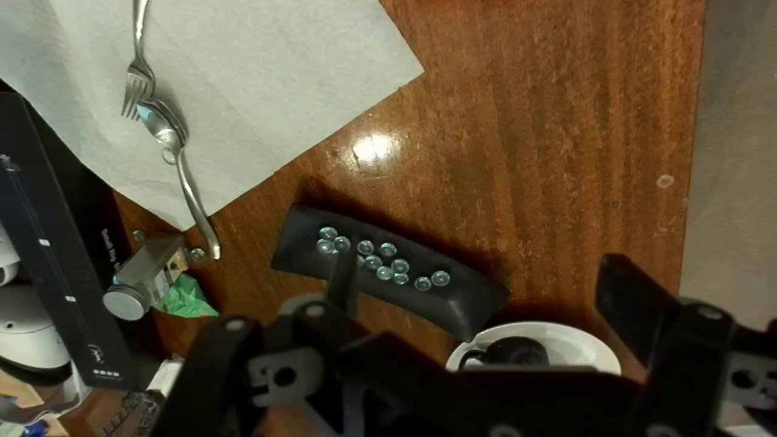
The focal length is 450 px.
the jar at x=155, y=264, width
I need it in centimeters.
Roughly 5.5cm
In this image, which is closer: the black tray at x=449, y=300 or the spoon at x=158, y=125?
The spoon
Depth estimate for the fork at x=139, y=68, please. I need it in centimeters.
Roughly 41.7cm
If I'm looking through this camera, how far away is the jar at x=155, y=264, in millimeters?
Roughly 489mm
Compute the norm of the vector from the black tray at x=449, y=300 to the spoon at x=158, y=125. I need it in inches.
Roughly 14.1in
